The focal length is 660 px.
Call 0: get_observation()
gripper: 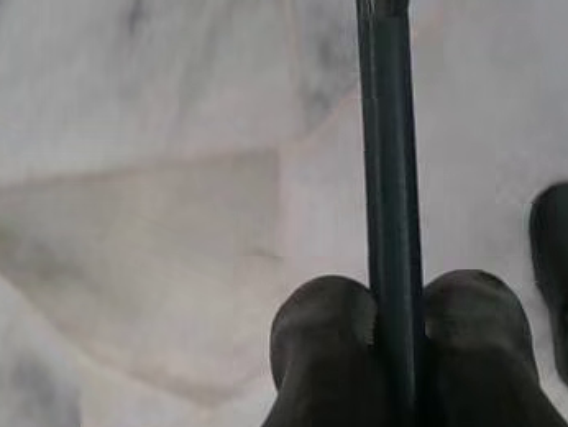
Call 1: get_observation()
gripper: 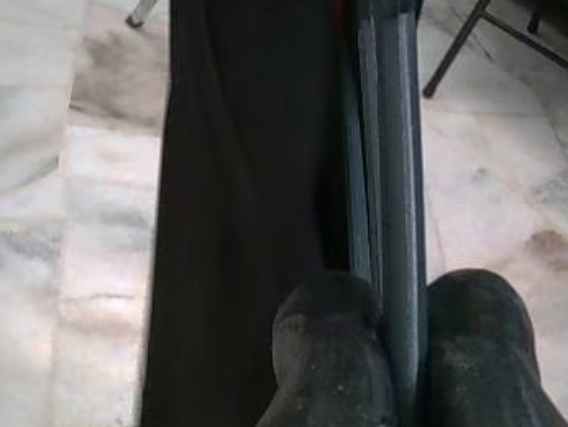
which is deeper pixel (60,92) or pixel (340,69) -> Pixel (60,92).
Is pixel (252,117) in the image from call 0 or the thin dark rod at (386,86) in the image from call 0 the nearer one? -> The thin dark rod at (386,86) in the image from call 0.
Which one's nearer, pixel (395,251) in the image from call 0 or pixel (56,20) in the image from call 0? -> Pixel (395,251) in the image from call 0.
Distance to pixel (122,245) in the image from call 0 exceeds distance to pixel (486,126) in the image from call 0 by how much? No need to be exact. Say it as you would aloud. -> Nine centimetres.
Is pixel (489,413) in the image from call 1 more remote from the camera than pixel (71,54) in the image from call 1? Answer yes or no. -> No.
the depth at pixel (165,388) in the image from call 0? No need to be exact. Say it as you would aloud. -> Sixty-six centimetres.
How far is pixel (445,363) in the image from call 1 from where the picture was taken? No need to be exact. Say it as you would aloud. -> Seven centimetres.
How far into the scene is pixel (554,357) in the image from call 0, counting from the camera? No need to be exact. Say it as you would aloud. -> Fifty-six centimetres.
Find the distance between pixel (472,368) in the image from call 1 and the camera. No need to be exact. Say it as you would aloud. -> Seven centimetres.
